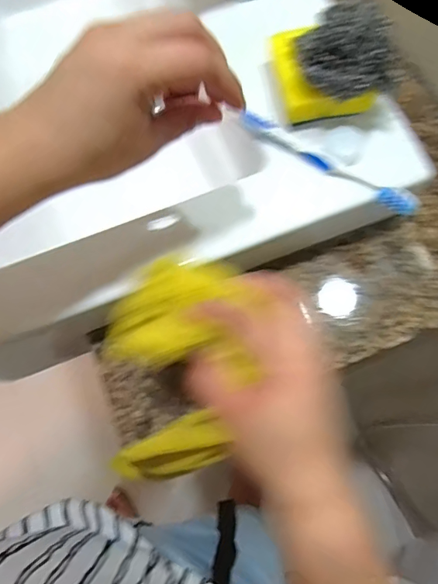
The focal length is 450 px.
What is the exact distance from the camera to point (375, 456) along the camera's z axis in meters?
1.14

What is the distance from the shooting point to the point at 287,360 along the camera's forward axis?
0.27m

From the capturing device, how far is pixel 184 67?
235 millimetres

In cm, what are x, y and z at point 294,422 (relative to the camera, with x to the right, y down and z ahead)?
(4.4, 7.5, 25.7)

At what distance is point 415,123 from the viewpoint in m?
0.48

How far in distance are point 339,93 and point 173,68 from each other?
170mm

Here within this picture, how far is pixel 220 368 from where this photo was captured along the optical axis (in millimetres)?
280

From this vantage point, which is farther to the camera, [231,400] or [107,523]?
[107,523]

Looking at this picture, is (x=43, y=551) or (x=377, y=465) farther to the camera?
(x=377, y=465)

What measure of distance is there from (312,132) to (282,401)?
9.60 inches

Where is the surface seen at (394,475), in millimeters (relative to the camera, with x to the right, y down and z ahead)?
(430, 451, 1088)

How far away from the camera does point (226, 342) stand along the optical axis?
280 mm

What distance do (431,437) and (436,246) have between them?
69.7 centimetres

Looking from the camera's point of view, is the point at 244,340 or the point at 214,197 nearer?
the point at 244,340

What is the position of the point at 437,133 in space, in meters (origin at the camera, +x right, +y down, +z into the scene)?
(0.228, -0.165, 0.470)

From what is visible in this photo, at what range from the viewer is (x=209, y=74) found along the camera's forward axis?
24.6cm

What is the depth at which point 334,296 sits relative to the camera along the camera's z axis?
0.42 m

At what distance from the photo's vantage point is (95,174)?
0.26 m

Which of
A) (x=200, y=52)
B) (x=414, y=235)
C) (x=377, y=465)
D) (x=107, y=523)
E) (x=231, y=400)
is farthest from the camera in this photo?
(x=377, y=465)

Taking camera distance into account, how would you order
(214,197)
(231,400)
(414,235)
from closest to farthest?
(231,400), (214,197), (414,235)

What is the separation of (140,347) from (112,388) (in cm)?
12.1

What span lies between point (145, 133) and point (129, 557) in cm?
26.5

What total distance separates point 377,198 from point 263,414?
8.17 inches
